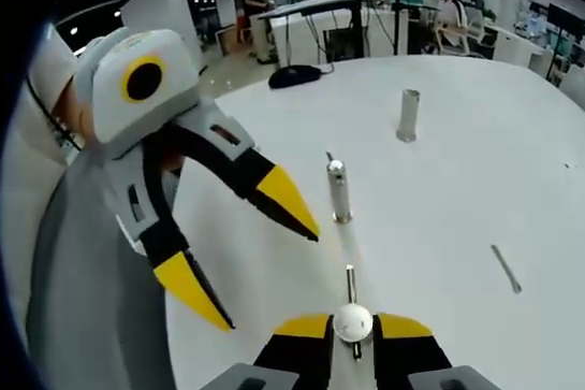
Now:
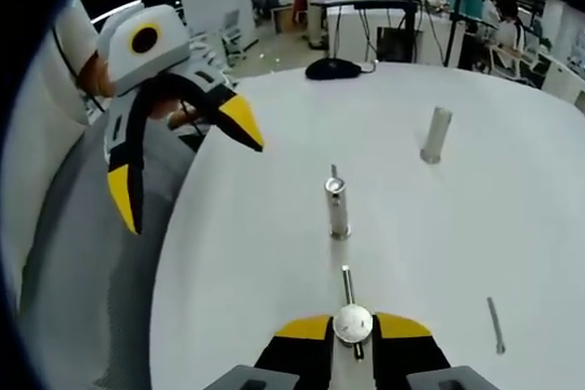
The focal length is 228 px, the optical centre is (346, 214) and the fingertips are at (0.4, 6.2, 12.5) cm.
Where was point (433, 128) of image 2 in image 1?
[404, 110]
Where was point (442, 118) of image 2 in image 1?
[412, 99]
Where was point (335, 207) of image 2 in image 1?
[339, 188]
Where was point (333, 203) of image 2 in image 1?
[337, 184]
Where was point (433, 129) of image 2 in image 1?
[404, 111]
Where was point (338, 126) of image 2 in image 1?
[314, 125]
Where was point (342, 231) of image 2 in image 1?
[345, 214]
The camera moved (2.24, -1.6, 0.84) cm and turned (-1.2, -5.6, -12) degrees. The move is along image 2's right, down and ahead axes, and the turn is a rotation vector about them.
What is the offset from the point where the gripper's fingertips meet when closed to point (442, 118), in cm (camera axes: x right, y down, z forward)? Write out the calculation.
Match in image 1: (412, 99)
Lens distortion: noticeable, but triangulation still works here
Without the rotation = (412, 99) rotated by (1.2, 5.6, 12) degrees = (462, 108)
Parallax in x = 462 - 442 = 20 px
Pixels from centre = 462 - 346 = 116 px
Depth = (focal length · move right - pixels from centre · move ahead) / parallax = (228 · 2.24 - 116 · 0.84) / 20 = (510.72 - 97.44) / 20 = 413.28 / 20 = 20.7 cm
Right of the camera ≈ 10.0 cm
Down from the camera ≈ -10.0 cm
Offset = (right, down, depth) - fingertips = (10.0, -10.0, 20.7) - (0.4, 6.2, 12.5) = (9.6, -16.2, 8.2) cm
Between the fingers? no
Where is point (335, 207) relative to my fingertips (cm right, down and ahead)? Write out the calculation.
Match in image 1: (339, 188)
Lens distortion: small
Without the rotation = (339, 188) rotated by (1.2, 5.6, 12) degrees = (367, 185)
Parallax in x = 367 - 335 = 32 px
Pixels from centre = 367 - 346 = 21 px
Depth = (focal length · move right - pixels from centre · move ahead) / parallax = (228 · 2.24 - 21 · 0.84) / 32 = (510.72 - 17.64) / 32 = 493.08 / 32 = 15.4 cm
Right of the camera = (x - centre x) · depth / focal length = (335 - 346) · 15.4 / 228 = -0.7 cm
Down from the camera = (y - centre y) · depth / focal length = (207 - 214) · 15.4 / 228 = -0.5 cm
Offset = (right, down, depth) - fingertips = (-0.7, -0.5, 15.4) - (0.4, 6.2, 12.5) = (-1.1, -6.7, 2.9) cm
Between the fingers? no
